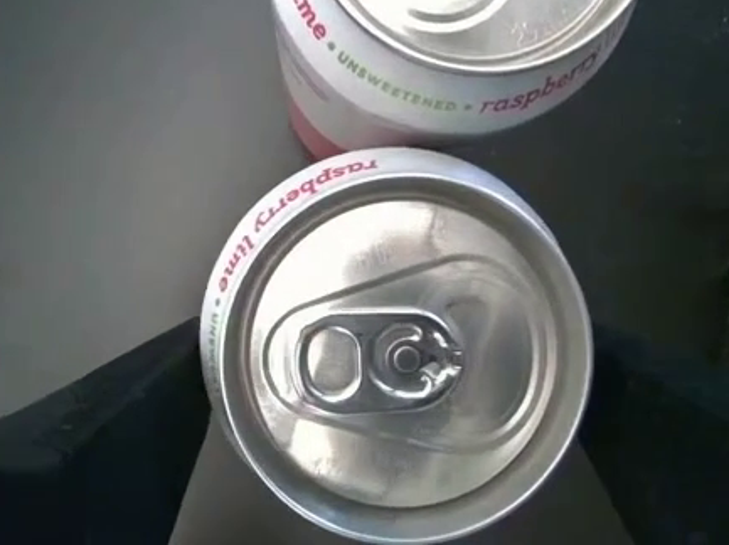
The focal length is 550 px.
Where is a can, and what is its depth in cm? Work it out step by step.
Position in the image: (398, 352)
Endpoints: (256, 204), (538, 486)
Apparent size = √((538 − 256)² + (486 − 204)²) = 399 px
Actual size ≈ 6.2 cm
Depth = focal length × actual size / apparent size = 550 × 6.2 / 399 = 8.5 cm
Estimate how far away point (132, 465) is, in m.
0.07
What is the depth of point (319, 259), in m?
0.09
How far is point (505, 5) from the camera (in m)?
0.08
